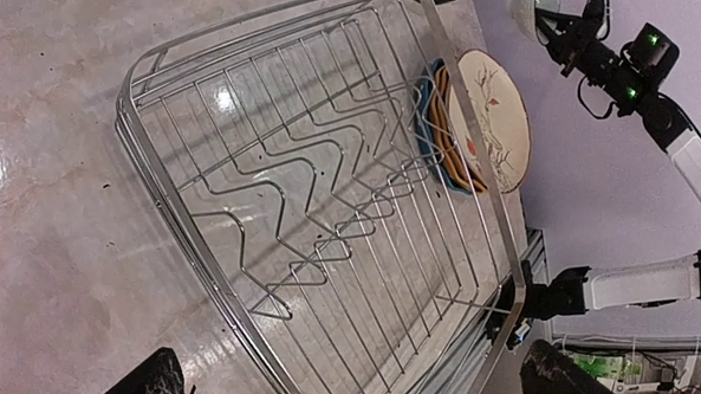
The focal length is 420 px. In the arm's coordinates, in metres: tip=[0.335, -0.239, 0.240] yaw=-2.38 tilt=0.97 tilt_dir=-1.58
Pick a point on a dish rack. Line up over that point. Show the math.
Dish rack: pixel (265, 124)
Where the gripper would land: (114, 283)
Gap right in the picture ~ 0.128 m
Gap up in the picture ~ 0.135 m
Picture right, in the arm's axes = (cos(yaw), sin(yaw)) = (cos(-2.38), sin(-2.38)) = (-0.724, -0.690)
Picture up, in the arm's axes = (-sin(yaw), cos(yaw)) = (0.690, -0.724)
Move = gap right * picture right + gap up * picture up = 0.128 * (-0.724, -0.690) + 0.135 * (0.690, -0.724) = (0.000, -0.186) m
Goal = tip + move = (0.335, -0.239) + (0.000, -0.186) = (0.335, -0.425) m
Length of the move = sqrt(0.000**2 + (-0.186)**2) = 0.186 m
Lined up already (within 0.02 m)? 0.186 >= 0.02, so no
